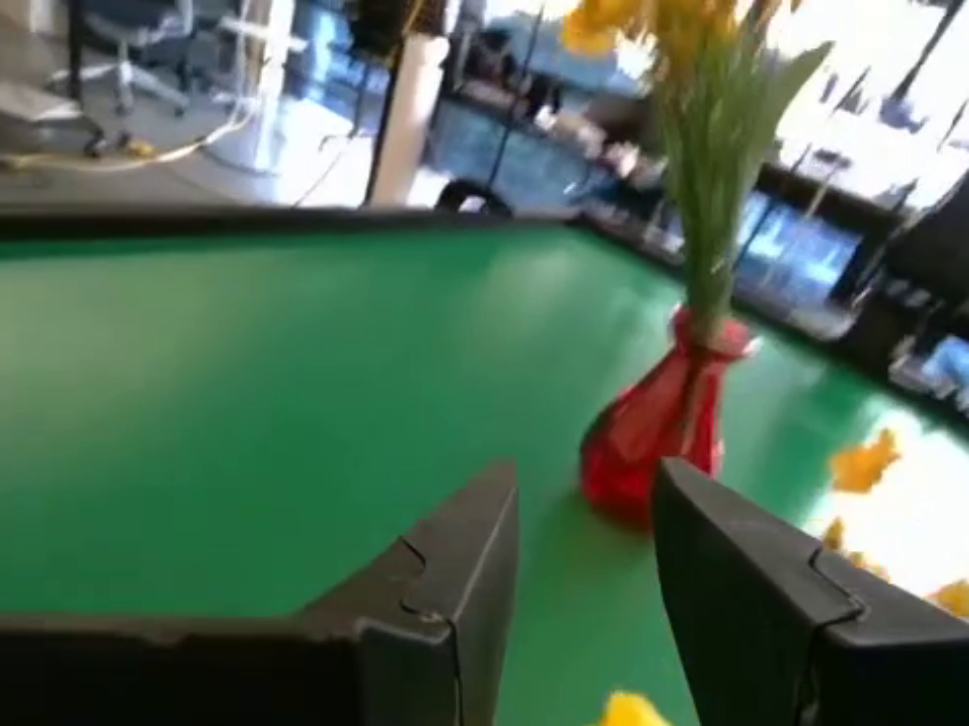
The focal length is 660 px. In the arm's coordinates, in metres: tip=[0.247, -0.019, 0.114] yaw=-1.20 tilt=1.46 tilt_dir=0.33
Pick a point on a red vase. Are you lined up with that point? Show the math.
Red vase: pixel (663, 424)
Going straight down, the gripper lands: below the picture
Offset right in the picture ≈ 0.093 m
Offset up in the picture ≈ 0.175 m
Picture right, in the arm's axes = (cos(yaw), sin(yaw)) = (cos(-1.20), sin(-1.20)) = (0.362, -0.932)
Picture up, in the arm's axes = (-sin(yaw), cos(yaw)) = (0.932, 0.362)
Move = offset right × picture right + offset up × picture up = 0.093 × (0.362, -0.932) + 0.175 × (0.932, 0.362) = (0.197, -0.023) m
New position = tip + move = (0.247, -0.019) + (0.197, -0.023) = (0.444, -0.042) m
Distance to move = √(0.197² + (-0.023)²) = 0.198 m
Lined up (within 0.02 m)? 0.198 ≥ 0.02, so no
